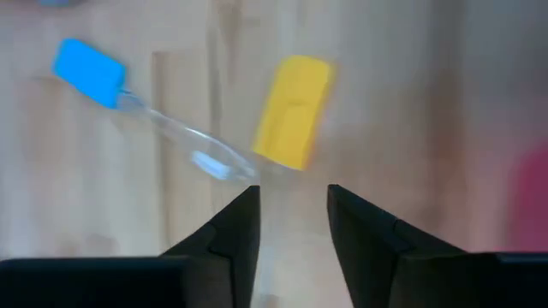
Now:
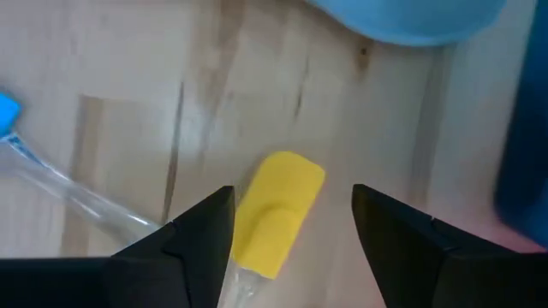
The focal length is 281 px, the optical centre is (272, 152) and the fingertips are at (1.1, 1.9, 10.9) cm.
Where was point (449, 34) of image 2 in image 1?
out of view
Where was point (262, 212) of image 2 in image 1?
[283, 110]
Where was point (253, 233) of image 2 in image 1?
[278, 128]
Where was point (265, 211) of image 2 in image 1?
[285, 108]
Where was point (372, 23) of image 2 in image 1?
out of view
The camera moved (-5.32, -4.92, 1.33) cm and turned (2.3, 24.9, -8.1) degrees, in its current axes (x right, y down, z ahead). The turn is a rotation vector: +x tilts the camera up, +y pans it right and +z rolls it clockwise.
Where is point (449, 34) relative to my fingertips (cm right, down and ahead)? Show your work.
Same point in image 1: out of view, so can't triangulate
Depth ≈ 12.1 cm
Right of the camera ≈ 7.8 cm
Down from the camera ≈ -5.2 cm
Offset = (right, down, depth) − fingertips = (7.8, -5.2, 12.1) − (1.1, 1.9, 10.9) = (6.7, -7.1, 1.2) cm
If I closed now, would that point be between the fingertips? no
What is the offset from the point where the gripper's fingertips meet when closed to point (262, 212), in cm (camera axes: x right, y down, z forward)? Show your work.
Same point in image 1: (283, 110)
Lens distortion: small
Without the rotation = (283, 110) rotated by (-2.3, -24.9, 8.1) degrees = (161, 112)
Parallax in x = 161 − 262 = -101 px
Pixels from centre = 161 − 272 = -111 px
Depth = (focal length × move right − pixels from centre × move ahead) / parallax = (281 × (-5.32) − (-111) × 1.33) / (-101) = (-1494.92 − (-147.63)) / (-101) = -1347.29 / (-101) = 13.3 cm
Right of the camera = (x − centre x) × depth / focal length = (262 − 272) × 13.3 / 281 = -0.5 cm
Down from the camera = (y − centre y) × depth / focal length = (212 − 152) × 13.3 / 281 = 2.8 cm
Offset = (right, down, depth) − fingertips = (-0.5, 2.8, 13.3) − (1.1, 1.9, 10.9) = (-1.6, 0.9, 2.4) cm
If I closed now, would that point be between the fingertips? no
